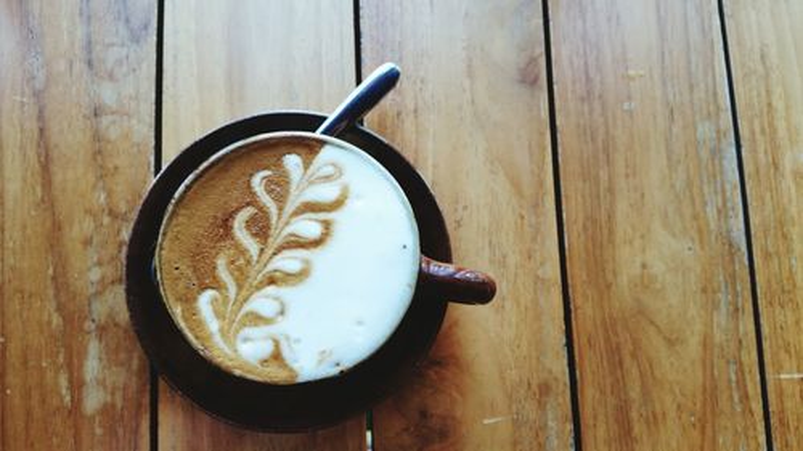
From this vantage point, how far off is the spoon at (362,100), in centimeters?

49.3 centimeters

